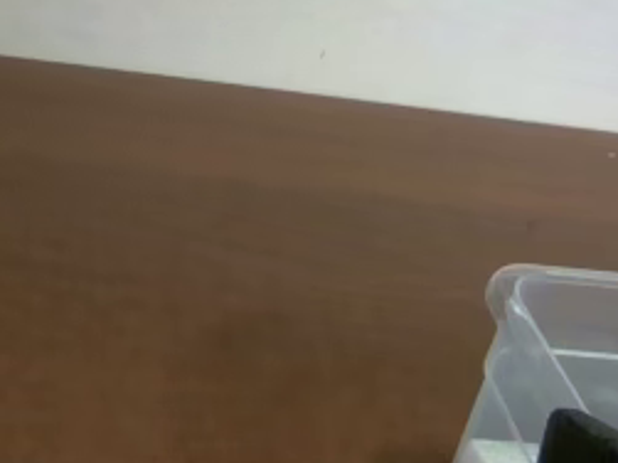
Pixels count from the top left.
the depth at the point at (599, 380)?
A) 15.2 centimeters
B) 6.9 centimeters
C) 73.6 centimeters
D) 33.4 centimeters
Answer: D
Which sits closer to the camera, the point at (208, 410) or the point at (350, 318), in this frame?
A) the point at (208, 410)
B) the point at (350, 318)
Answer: A
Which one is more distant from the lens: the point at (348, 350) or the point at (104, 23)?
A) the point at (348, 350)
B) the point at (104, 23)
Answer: B
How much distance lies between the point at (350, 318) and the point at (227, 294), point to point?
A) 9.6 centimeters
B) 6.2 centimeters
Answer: B
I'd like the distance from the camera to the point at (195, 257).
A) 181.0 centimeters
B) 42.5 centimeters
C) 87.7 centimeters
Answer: B
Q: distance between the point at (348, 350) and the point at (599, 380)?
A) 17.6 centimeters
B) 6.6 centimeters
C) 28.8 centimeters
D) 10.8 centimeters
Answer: D
